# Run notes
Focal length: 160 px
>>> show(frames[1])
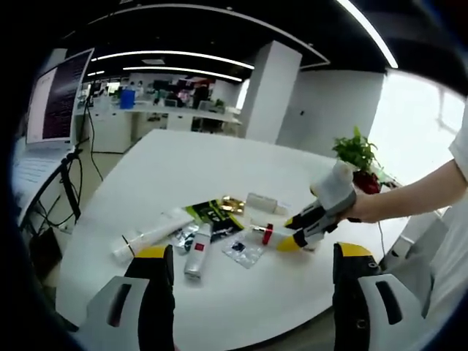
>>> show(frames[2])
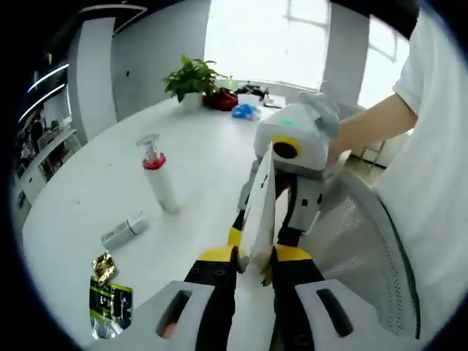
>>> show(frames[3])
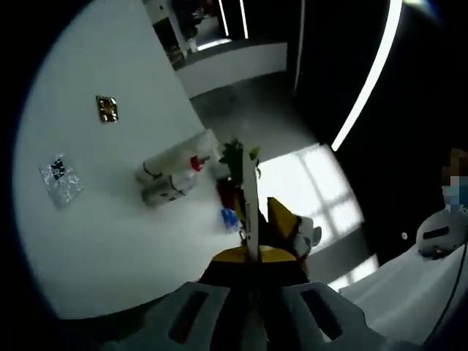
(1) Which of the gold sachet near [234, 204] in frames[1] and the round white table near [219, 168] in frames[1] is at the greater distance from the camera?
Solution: the round white table
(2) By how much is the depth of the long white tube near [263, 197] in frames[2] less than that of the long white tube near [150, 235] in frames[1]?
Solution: 126 millimetres
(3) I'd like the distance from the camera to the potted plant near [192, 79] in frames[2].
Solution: 693 millimetres
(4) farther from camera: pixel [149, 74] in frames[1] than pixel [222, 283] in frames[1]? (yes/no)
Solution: yes
